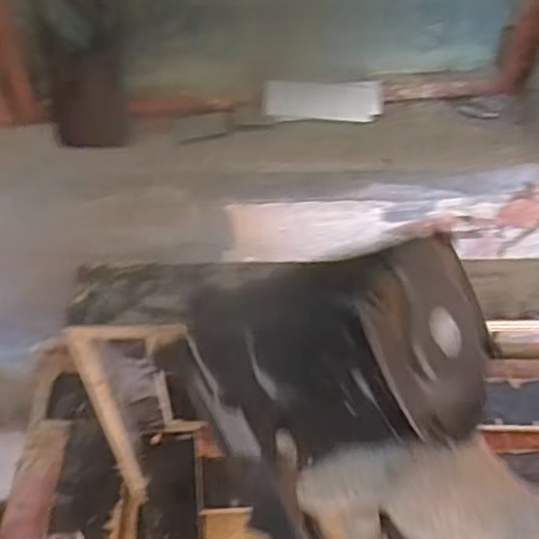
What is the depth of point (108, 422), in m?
0.598
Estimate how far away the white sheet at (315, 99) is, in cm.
72.4
